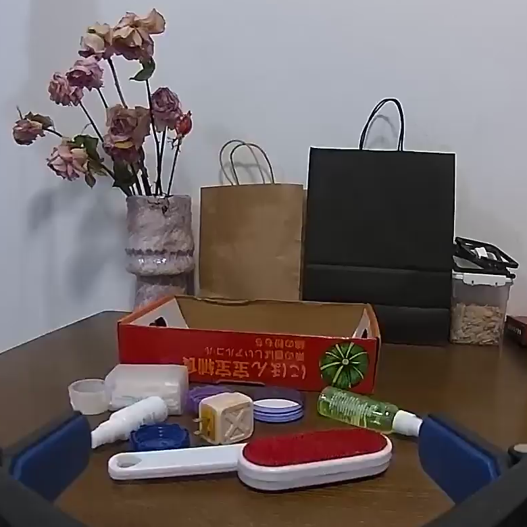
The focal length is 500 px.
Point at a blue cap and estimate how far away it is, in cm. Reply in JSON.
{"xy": [159, 436], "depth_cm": 43.7}
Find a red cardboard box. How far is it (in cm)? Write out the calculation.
Pixel: (298, 344)
Endpoints: (118, 337), (378, 349)
Apparent span = √((378 - 118)² + (349 - 337)²) = 260 px
Real span ≈ 32.2 cm
Distance from the camera = focal length × real span / apparent span = 500 × 32.2 / 260 = 61.9 cm
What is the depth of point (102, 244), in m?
1.055
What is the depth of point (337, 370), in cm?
58.6
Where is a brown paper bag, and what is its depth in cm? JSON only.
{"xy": [249, 226], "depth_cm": 90.7}
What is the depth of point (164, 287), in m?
0.922
